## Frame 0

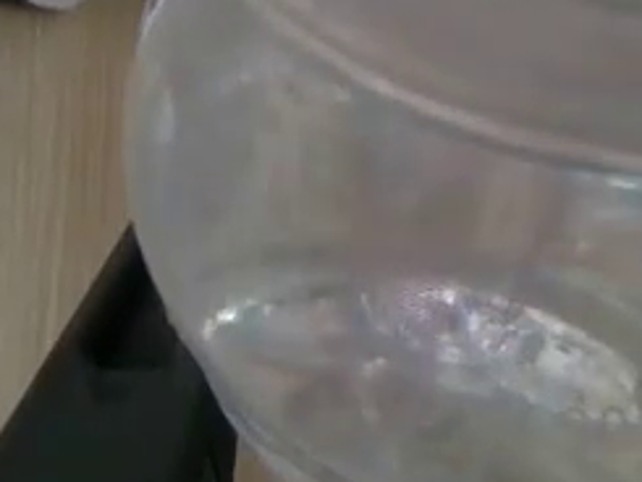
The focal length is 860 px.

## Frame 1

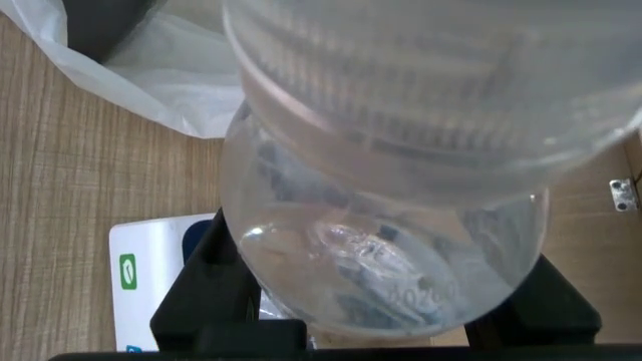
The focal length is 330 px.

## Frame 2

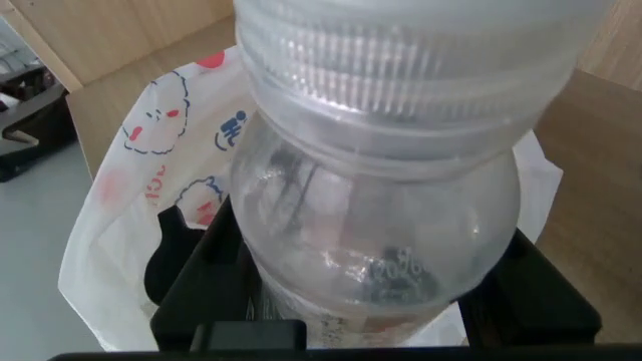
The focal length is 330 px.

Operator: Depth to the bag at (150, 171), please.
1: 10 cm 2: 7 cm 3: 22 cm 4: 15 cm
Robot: 3
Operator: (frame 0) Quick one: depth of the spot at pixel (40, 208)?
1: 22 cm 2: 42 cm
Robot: 2
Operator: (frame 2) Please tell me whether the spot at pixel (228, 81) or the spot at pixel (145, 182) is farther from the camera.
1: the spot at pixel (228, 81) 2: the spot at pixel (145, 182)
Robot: 1
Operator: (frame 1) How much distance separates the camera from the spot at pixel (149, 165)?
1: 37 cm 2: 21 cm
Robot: 2
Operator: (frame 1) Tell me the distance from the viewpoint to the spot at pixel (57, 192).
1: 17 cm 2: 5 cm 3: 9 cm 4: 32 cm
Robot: 1
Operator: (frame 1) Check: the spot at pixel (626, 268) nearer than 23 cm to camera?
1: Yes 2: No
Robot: 2
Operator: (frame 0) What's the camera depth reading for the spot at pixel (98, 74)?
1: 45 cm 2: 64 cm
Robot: 1
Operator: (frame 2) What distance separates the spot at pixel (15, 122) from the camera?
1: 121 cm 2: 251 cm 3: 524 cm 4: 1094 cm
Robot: 1
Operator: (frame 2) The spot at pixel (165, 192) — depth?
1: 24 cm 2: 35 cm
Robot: 1
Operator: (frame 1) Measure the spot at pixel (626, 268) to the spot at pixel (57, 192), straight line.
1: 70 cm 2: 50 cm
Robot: 2
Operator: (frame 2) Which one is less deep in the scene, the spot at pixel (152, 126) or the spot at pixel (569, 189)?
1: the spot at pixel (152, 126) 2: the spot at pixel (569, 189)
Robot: 1
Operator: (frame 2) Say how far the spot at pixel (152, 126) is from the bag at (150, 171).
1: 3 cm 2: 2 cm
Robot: 1
